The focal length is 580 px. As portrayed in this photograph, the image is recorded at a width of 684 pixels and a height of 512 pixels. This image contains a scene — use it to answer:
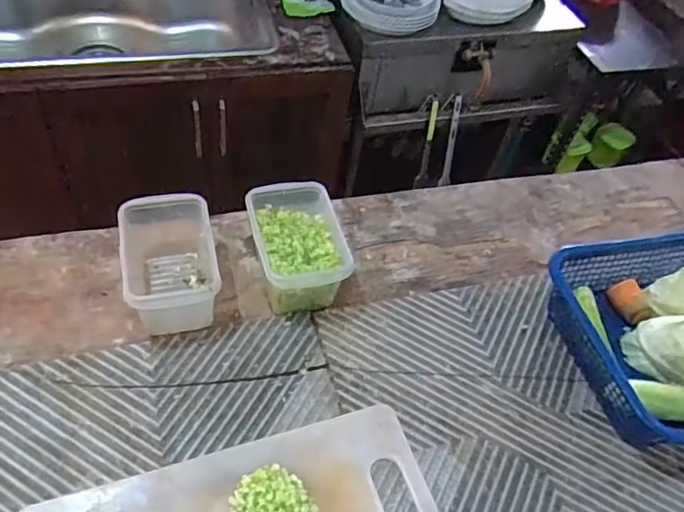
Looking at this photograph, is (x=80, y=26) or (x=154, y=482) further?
(x=80, y=26)

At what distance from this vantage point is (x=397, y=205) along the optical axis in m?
0.87

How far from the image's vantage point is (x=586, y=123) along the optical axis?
1.64 metres

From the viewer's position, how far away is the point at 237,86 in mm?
1233

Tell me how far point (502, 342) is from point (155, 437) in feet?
1.41

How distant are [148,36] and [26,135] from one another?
20.05 inches

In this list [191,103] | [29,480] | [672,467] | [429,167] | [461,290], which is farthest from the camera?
[429,167]

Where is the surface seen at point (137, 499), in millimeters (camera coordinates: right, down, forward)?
(-203, 242, 561)

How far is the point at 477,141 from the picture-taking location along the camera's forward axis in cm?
169.8

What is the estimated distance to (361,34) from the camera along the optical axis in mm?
1315

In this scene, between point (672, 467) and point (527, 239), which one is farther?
point (527, 239)

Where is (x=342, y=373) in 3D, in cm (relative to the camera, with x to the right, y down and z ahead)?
(0.1, 13.9, 68.3)

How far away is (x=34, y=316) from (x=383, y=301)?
1.421 ft

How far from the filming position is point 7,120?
117.0 centimetres

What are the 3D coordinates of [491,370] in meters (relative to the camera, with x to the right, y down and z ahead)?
(0.181, 0.140, 0.707)

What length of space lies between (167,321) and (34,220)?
0.83 m

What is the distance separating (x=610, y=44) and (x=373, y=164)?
2.181 feet

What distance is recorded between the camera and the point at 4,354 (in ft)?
2.13

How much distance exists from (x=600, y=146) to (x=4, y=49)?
1.62 metres

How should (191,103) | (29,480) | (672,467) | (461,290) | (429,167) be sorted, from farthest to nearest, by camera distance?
(429,167), (191,103), (461,290), (672,467), (29,480)

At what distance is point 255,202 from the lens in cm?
72.4

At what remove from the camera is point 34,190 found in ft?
4.21
